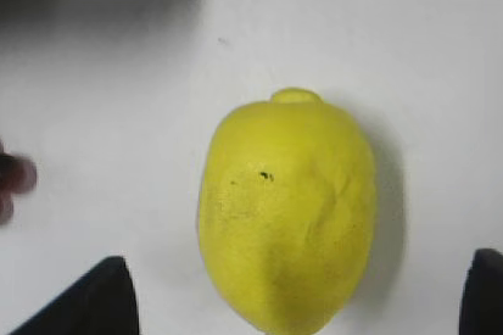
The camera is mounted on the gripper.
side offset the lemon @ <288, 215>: 0.003 meters to the left
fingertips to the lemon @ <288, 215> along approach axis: 0.051 meters
